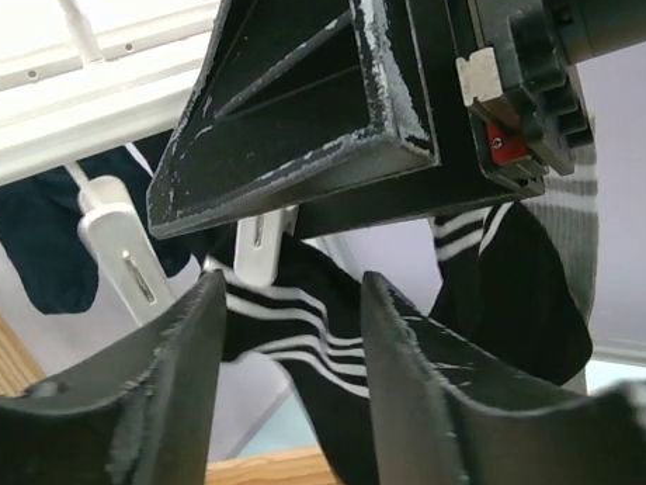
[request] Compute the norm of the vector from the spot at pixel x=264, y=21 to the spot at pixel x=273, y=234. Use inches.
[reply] 2.4 in
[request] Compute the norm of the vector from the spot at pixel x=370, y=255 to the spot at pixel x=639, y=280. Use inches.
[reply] 14.4 in
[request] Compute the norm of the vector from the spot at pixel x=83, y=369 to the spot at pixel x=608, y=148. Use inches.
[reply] 21.7 in
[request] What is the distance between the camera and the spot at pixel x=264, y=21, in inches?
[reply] 4.8 in
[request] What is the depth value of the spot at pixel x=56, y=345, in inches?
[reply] 22.7 in
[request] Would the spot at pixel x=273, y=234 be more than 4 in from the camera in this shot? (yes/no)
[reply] yes
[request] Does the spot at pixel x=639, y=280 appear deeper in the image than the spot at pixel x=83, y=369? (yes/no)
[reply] yes
